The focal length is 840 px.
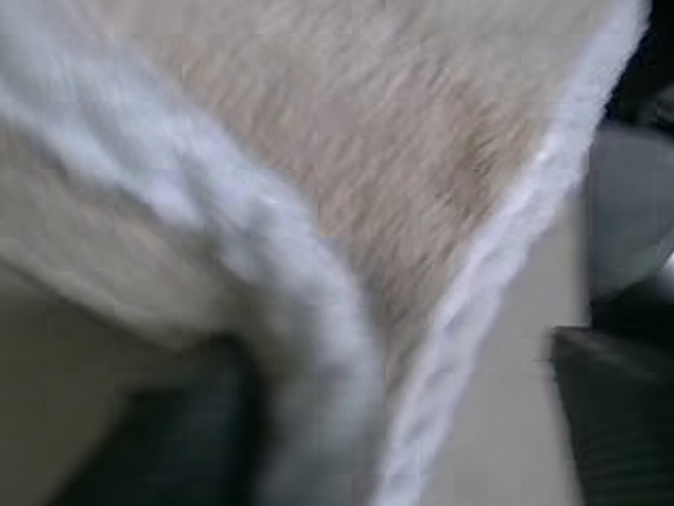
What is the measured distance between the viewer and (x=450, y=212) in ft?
0.373

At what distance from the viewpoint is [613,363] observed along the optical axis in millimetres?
90

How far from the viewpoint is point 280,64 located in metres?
0.113

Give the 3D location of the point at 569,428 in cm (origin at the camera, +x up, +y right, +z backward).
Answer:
(-2.1, 2.7, -9.7)

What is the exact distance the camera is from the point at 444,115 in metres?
0.121

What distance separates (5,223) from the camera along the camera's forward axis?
0.322 ft

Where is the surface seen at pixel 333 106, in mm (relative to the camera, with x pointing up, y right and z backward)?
(20, -1, -115)

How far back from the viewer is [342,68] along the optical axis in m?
0.117

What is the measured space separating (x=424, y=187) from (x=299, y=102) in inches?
0.81

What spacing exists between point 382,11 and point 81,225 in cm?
5.8

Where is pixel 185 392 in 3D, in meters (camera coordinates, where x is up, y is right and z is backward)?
(-0.014, -0.015, -0.083)

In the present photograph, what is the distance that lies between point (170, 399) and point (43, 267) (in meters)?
0.029

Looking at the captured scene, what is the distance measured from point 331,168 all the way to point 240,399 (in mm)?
37

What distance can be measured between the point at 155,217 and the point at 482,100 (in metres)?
0.056

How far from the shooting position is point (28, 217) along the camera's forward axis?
0.316 ft

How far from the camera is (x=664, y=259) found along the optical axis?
316 mm

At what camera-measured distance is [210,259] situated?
9.4 centimetres
